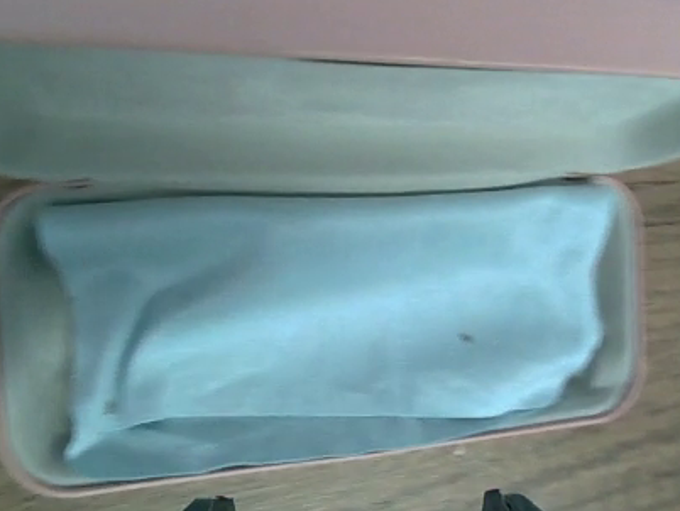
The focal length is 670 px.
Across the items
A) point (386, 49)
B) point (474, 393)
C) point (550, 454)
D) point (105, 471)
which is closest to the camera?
point (386, 49)

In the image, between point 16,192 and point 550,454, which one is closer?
point 16,192

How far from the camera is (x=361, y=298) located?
170mm

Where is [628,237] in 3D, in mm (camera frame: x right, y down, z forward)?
(81, -5, 185)

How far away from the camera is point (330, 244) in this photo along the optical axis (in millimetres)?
165

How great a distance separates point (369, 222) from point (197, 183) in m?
0.042

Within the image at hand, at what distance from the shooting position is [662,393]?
202 millimetres

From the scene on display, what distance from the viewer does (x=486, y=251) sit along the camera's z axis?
17.2 cm

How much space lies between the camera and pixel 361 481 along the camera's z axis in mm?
177

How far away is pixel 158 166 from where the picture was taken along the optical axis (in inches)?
5.90

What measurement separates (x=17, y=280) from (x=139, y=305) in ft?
0.094

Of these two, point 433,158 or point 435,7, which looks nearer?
point 435,7

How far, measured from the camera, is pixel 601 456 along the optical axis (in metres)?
0.197

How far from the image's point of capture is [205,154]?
146mm

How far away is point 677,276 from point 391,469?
0.355ft

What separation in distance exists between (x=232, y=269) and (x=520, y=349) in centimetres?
7.8

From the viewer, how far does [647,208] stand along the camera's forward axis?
201 mm

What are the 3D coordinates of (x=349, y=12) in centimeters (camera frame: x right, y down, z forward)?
(0.1, -3.3, 9.1)

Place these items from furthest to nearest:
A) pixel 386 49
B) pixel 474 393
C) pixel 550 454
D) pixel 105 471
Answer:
pixel 550 454 → pixel 474 393 → pixel 105 471 → pixel 386 49

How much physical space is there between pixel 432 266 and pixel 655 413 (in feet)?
0.308

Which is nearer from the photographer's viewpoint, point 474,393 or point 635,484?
point 474,393

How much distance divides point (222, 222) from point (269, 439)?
0.175ft

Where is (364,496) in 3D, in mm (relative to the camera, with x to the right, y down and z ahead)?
(7, 66, 177)
